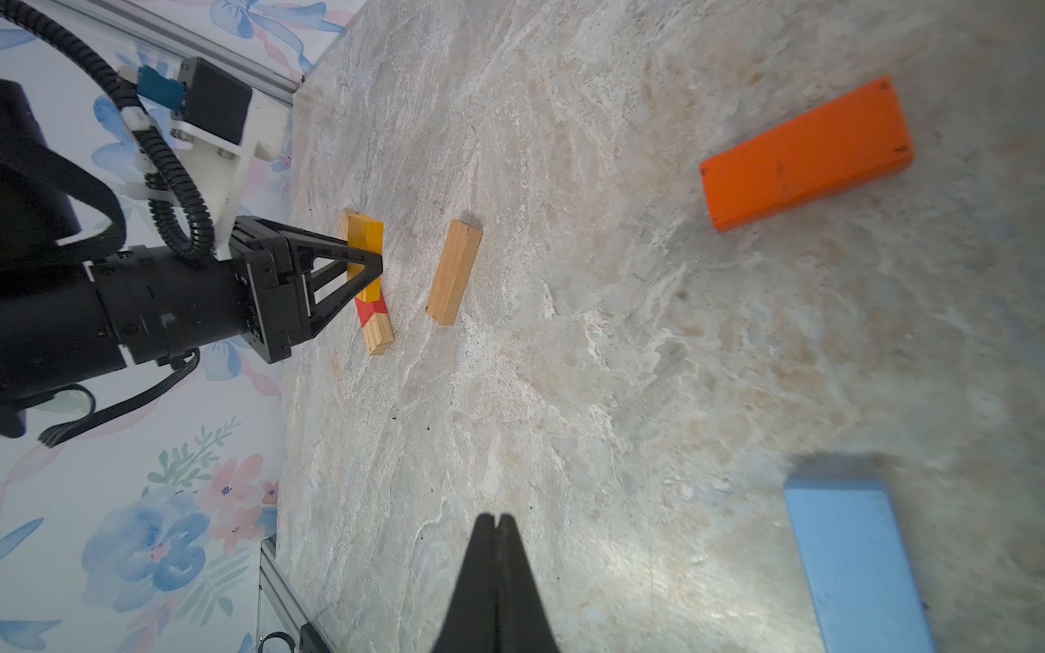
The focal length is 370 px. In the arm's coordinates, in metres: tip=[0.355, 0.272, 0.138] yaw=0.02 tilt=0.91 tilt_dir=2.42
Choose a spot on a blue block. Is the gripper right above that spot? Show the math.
Blue block: at (850, 542)
Where the gripper would land: (671, 453)
Error right in the image ≈ 0.065 m
Error up in the image ≈ -0.017 m
Image right, in the arm's axes = (cos(yaw), sin(yaw)) = (cos(0.02), sin(0.02)) = (1.000, 0.020)
Image up, in the arm's axes = (-sin(yaw), cos(yaw)) = (-0.020, 1.000)
Move = error right * image right + error up * image up = 0.065 * (1.000, 0.020) + (-0.017) * (-0.020, 1.000) = (0.065, -0.016) m
Target = tip + move = (0.355, 0.272) + (0.065, -0.016) = (0.420, 0.256) m
Length of the move = sqrt(0.065^2 + (-0.016)^2) = 0.067 m
Lined up (within 0.02 m)? 0.067 >= 0.02, so no
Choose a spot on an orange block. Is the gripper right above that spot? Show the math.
Orange block: at (843, 143)
Where the gripper would land: (671, 453)
Error right in the image ≈ 0.072 m
Error up in the image ≈ 0.119 m
Image right, in the arm's axes = (cos(yaw), sin(yaw)) = (cos(0.02), sin(0.02)) = (1.000, 0.020)
Image up, in the arm's axes = (-sin(yaw), cos(yaw)) = (-0.020, 1.000)
Move = error right * image right + error up * image up = 0.072 * (1.000, 0.020) + 0.119 * (-0.020, 1.000) = (0.070, 0.120) m
Target = tip + move = (0.355, 0.272) + (0.070, 0.120) = (0.425, 0.392) m
Length of the move = sqrt(0.070^2 + 0.120^2) = 0.139 m
Lined up (within 0.02 m)? 0.139 >= 0.02, so no
